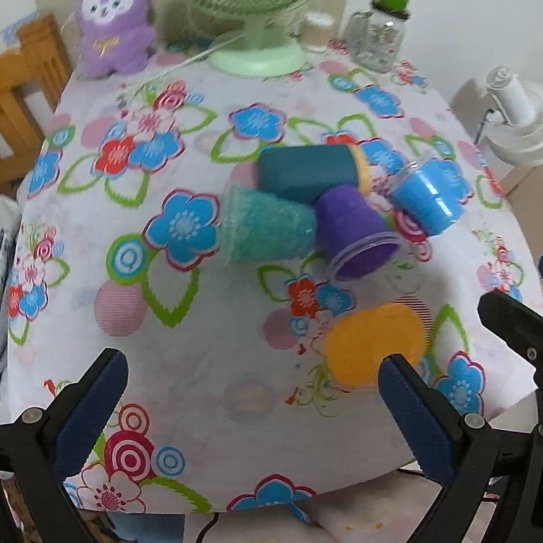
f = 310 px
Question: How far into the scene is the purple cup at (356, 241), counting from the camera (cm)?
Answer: Approximately 23.4 cm.

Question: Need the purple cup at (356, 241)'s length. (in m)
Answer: I'd put the purple cup at (356, 241) at 0.092 m.

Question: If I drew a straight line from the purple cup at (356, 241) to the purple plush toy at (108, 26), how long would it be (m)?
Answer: I get 0.484 m.

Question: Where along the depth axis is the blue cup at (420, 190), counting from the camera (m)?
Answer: I'd estimate 0.284 m.

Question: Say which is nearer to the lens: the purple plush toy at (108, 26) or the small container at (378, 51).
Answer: The purple plush toy sits closer.

